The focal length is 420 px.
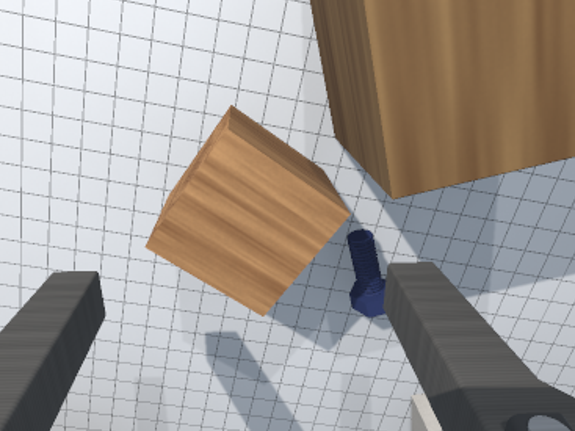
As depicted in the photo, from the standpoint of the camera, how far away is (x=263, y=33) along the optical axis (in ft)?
0.36

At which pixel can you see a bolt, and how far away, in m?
[367,275], 0.132 m

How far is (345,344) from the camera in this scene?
154 mm

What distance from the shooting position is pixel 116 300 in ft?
0.45

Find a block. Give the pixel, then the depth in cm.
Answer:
(248, 213), 9.4 cm

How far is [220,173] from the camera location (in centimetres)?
8.9

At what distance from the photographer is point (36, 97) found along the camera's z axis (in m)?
0.11

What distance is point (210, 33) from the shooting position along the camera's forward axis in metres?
0.11

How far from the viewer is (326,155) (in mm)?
125

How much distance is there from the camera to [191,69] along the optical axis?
0.364 ft
